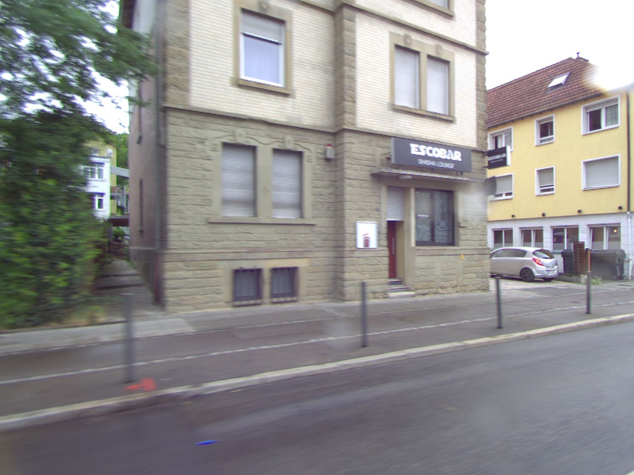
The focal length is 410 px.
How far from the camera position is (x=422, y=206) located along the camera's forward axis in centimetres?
1248

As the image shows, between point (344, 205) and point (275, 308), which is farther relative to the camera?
point (344, 205)

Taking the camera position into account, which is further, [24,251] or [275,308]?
[275,308]

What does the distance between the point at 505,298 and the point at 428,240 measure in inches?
111

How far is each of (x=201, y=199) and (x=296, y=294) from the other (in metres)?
3.32

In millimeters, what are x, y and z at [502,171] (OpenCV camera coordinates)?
(11677, -4022, 24703)

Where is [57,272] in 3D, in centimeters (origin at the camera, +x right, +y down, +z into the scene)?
(-484, 63, 799)

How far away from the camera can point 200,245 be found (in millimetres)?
9691

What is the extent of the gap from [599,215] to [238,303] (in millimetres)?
19182

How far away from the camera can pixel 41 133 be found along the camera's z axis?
26.2ft

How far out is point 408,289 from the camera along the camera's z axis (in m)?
11.9

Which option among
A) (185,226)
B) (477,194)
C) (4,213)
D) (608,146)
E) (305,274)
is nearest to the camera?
(4,213)

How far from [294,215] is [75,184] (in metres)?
4.84

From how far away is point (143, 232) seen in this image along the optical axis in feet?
46.4

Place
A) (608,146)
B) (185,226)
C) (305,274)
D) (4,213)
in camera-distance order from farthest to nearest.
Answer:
(608,146) → (305,274) → (185,226) → (4,213)

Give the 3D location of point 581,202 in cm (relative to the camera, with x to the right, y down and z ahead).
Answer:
(1392, -178, 2032)

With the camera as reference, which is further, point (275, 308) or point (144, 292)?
point (144, 292)

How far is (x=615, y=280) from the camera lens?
53.8 feet

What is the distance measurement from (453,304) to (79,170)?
28.7 ft

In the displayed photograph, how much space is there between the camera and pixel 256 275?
10348 mm

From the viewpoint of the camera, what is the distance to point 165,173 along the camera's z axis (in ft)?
30.8

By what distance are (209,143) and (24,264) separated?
169 inches

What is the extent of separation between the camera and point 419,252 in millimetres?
12045
